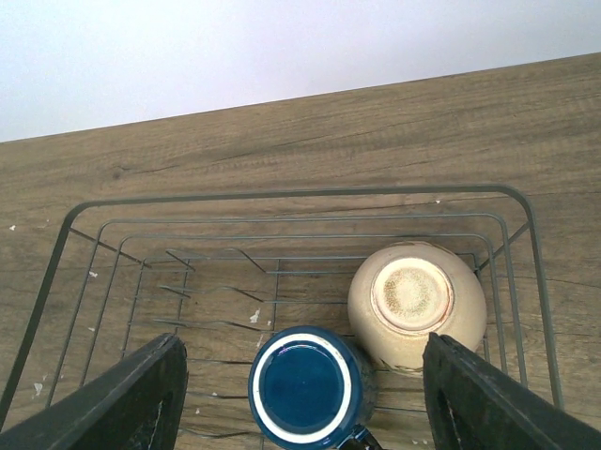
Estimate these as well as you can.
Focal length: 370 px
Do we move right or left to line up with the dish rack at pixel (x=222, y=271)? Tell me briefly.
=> Left!
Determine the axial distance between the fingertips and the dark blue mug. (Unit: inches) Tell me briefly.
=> Roughly 4.3 inches ahead of the tips.
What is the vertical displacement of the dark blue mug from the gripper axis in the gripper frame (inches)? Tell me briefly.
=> Estimate: 5.2 inches down.
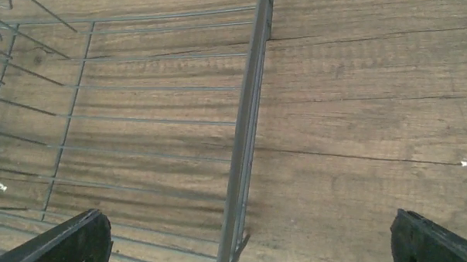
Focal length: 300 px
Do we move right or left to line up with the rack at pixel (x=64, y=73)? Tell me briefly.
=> Left!
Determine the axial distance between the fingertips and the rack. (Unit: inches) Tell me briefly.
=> Roughly 9.8 inches ahead of the tips.
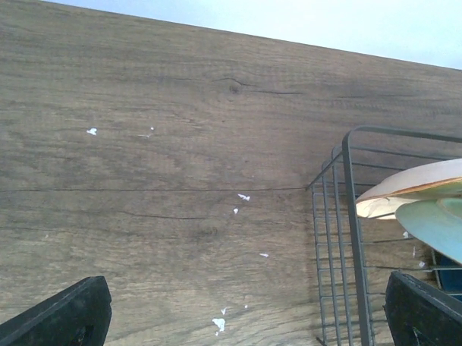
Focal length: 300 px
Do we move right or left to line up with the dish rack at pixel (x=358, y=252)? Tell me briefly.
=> Right!
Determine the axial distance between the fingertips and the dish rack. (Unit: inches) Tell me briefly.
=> Roughly 5.0 inches ahead of the tips.
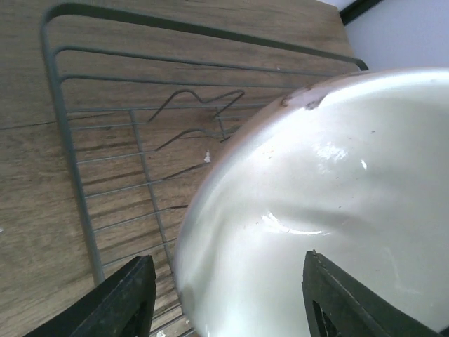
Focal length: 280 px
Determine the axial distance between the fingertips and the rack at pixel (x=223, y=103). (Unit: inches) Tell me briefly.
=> Roughly 11.9 inches ahead of the tips.
